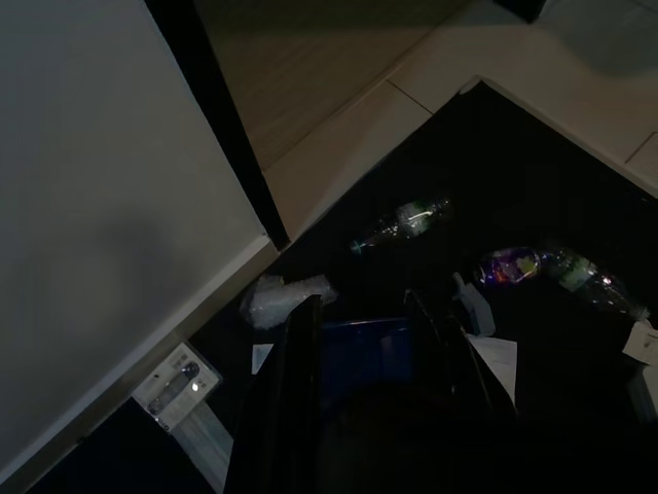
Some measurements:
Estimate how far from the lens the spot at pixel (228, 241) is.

About 59.0 cm.

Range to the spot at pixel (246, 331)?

About 68.8 cm.

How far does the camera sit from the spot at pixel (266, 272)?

About 72.3 cm.

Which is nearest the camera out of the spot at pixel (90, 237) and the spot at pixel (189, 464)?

The spot at pixel (90, 237).

